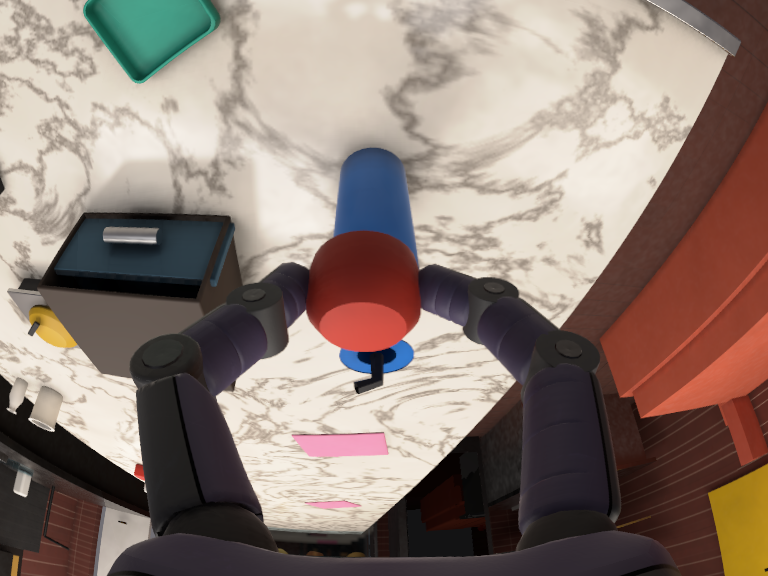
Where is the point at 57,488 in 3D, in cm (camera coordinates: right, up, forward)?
(-290.1, -178.1, 228.7)

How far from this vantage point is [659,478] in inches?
109.78

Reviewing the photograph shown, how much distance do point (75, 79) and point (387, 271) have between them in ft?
1.16

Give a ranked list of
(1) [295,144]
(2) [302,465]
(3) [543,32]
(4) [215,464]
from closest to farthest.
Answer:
(4) [215,464] < (3) [543,32] < (1) [295,144] < (2) [302,465]

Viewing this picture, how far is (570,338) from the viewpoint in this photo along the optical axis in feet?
0.31

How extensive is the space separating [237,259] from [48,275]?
215 mm

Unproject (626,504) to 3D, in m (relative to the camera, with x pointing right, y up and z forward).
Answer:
(2.566, -2.291, 3.141)

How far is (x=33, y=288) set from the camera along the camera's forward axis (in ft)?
1.36

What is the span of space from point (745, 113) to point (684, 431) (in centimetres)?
281.7

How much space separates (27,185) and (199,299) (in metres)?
0.29

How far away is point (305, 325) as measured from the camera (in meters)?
0.53

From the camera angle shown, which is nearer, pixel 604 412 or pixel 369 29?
pixel 604 412

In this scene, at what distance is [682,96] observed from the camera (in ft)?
0.88

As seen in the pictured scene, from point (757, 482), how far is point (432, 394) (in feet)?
10.13

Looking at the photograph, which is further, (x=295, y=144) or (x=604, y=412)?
(x=295, y=144)

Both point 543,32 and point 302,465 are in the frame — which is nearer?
point 543,32

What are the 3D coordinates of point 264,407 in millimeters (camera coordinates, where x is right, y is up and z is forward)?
(-242, -242, 741)

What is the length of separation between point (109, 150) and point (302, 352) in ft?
1.28

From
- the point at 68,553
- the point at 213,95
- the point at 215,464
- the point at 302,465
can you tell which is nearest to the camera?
the point at 215,464

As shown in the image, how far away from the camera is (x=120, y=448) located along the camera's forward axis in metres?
1.09

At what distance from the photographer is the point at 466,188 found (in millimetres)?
362

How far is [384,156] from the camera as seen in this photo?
319 millimetres

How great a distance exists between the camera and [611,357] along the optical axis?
2.18 meters
